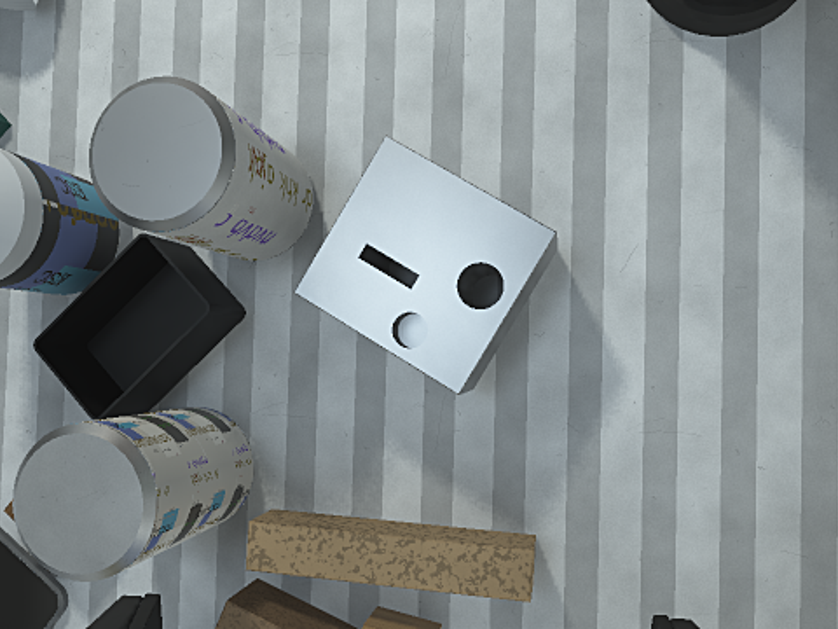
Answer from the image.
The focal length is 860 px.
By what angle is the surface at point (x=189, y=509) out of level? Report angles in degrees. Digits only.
90

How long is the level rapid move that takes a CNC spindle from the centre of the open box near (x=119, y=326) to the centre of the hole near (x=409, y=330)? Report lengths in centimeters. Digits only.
15.1

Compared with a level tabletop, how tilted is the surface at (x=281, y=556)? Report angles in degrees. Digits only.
0

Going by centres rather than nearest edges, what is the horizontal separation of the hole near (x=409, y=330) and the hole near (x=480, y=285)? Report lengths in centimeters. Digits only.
3.8

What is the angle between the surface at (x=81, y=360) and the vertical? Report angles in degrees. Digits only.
0

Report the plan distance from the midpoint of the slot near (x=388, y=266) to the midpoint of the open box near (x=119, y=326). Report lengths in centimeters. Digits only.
14.4

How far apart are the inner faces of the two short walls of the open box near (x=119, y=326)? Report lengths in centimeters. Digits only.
8.2

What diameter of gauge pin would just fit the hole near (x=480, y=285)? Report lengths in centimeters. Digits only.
2.1

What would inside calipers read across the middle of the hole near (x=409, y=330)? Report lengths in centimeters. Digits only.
1.7

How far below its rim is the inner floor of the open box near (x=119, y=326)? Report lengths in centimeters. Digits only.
4.8

